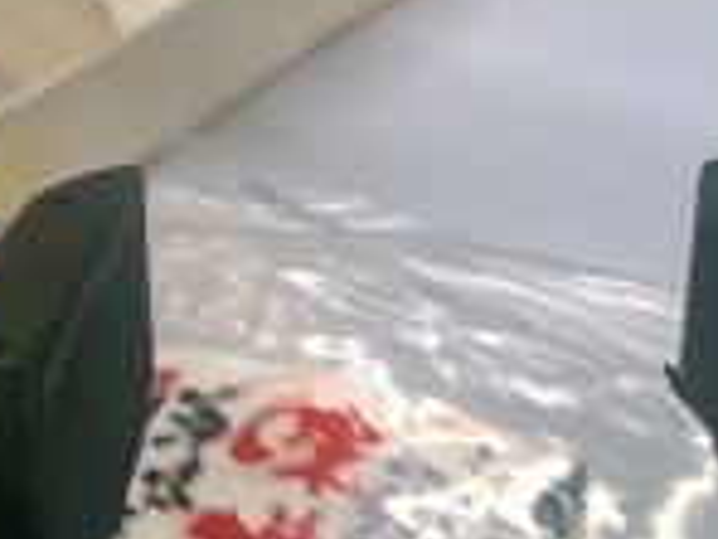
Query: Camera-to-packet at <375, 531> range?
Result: ~0.199 m
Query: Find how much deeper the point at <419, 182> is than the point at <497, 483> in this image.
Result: ~0.116 m
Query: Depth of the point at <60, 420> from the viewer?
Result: ~0.073 m
